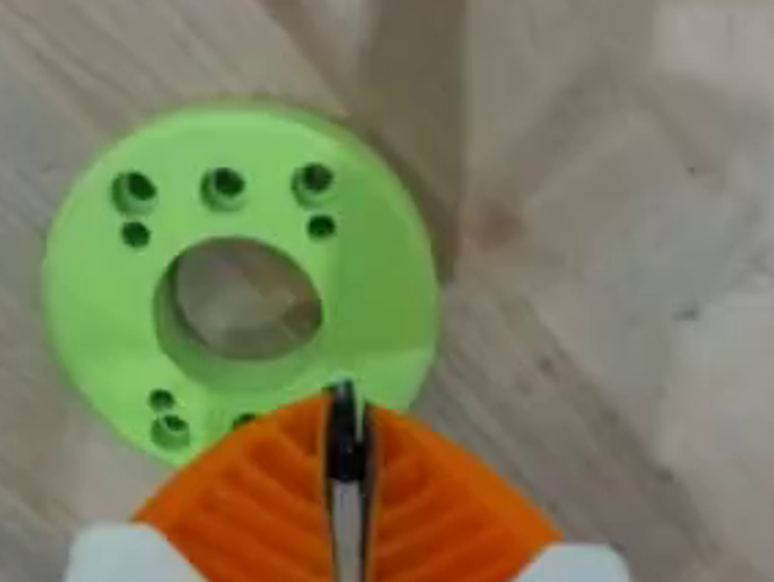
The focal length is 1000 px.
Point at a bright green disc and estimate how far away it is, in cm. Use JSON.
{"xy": [231, 171], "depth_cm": 21.4}
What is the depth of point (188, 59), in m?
0.214
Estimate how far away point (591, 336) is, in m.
0.243
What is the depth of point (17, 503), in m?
0.272
